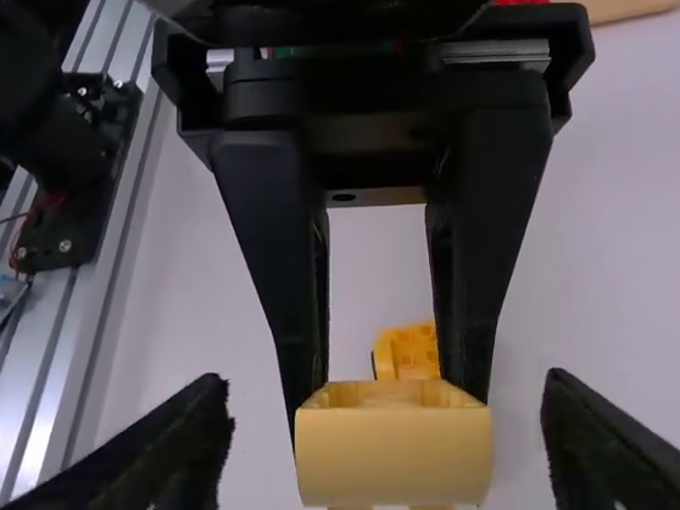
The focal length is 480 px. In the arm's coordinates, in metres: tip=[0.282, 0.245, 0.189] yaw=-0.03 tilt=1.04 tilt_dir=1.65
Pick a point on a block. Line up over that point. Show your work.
Block: pixel (393, 453)
Where the gripper would land: (385, 398)
Offset right in the image ≈ 0.003 m
Offset up in the image ≈ -0.012 m
Image right, in the arm's axes = (cos(yaw), sin(yaw)) = (cos(-0.03), sin(-0.03)) = (1.000, -0.030)
Image up, in the arm's axes = (-sin(yaw), cos(yaw)) = (0.030, 1.000)
Move = offset right * image right + offset up * image up = 0.003 * (1.000, -0.030) + (-0.012) * (0.030, 1.000) = (0.003, -0.012) m
Target = tip + move = (0.282, 0.245) + (0.003, -0.012) = (0.285, 0.233) m
Distance to move = sqrt(0.003^2 + (-0.012)^2) = 0.012 m
Lined up already (within 0.02 m)? 0.012 < 0.02, so yes
